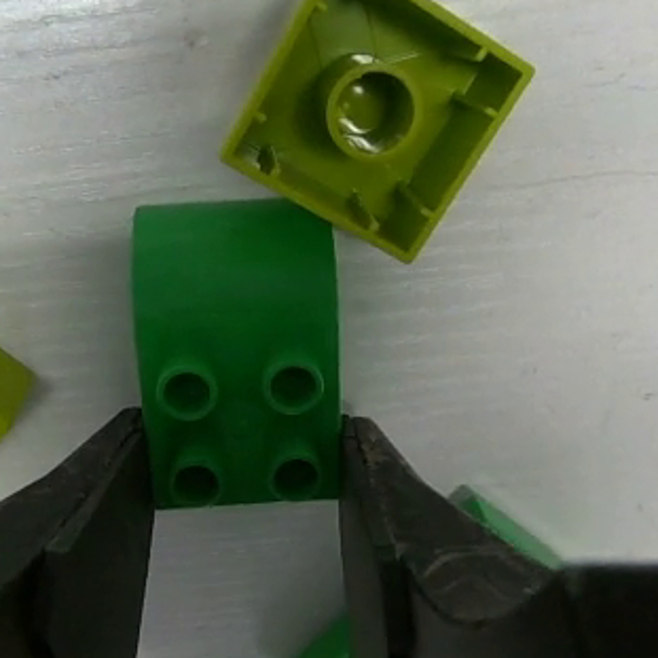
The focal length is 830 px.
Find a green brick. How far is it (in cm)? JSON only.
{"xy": [375, 108], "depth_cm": 11.6}
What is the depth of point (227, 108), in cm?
13.3
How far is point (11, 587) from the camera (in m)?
0.072
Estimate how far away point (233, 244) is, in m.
0.128
